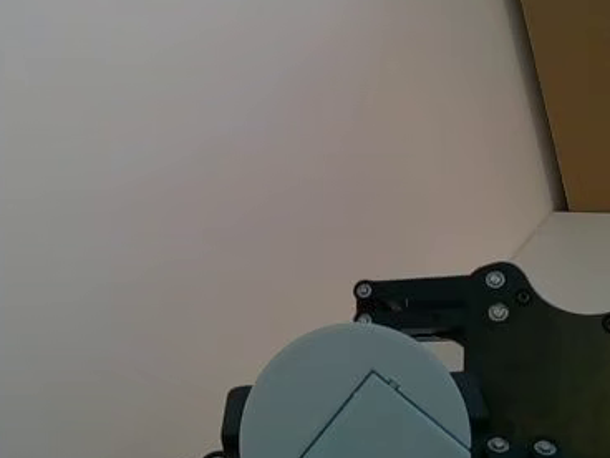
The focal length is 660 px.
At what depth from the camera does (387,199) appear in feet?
2.191

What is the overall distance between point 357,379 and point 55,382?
34.4cm

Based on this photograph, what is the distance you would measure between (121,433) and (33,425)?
0.065 meters

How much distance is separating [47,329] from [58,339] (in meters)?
0.011

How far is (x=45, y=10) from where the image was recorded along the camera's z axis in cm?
41.9

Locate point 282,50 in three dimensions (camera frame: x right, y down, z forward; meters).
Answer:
(-0.019, -0.155, 0.561)

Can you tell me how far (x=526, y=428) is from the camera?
180mm

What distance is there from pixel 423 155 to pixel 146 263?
1.134ft

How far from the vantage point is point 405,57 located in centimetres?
67.5

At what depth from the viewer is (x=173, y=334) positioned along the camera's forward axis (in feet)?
1.652

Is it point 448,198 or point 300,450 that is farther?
point 448,198

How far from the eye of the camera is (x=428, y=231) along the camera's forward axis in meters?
0.717

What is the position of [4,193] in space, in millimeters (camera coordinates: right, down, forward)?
(-188, -23, 413)

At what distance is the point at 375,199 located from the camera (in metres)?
0.656

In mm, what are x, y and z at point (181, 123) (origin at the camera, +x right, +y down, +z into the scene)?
(-94, -81, 499)

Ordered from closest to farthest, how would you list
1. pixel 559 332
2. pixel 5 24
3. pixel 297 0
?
pixel 559 332
pixel 5 24
pixel 297 0

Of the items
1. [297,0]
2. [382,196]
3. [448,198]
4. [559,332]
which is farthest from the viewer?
[448,198]

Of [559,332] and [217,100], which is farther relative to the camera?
[217,100]

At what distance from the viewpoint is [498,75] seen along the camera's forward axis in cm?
80.6

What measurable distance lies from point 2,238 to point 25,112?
0.081m

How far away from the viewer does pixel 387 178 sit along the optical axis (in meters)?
0.666

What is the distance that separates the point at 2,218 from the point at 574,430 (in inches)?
14.11

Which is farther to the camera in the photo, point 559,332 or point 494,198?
point 494,198
